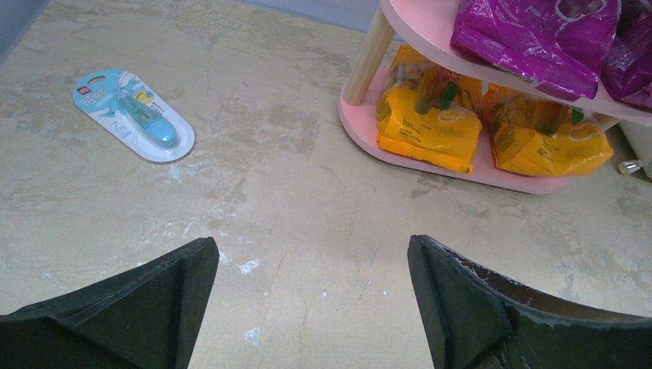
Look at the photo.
Measured against the packet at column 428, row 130, the magenta bag at column 544, row 38 falls to the right in the image.
Looking at the image, the packet is positioned relative to the magenta bag at column 544, row 38 in this vertical direction: down.
Pushing the packet to the magenta bag at column 544, row 38 moves it, in depth from the camera, closer
